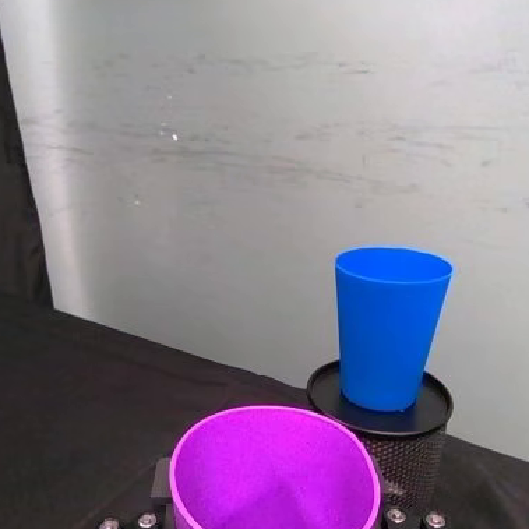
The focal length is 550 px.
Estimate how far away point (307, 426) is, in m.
0.156
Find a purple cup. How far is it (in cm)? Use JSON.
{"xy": [275, 486], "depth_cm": 16.3}
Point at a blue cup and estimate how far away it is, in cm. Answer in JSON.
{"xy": [390, 289], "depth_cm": 27.6}
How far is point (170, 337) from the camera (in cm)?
101.8
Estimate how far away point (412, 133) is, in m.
0.669
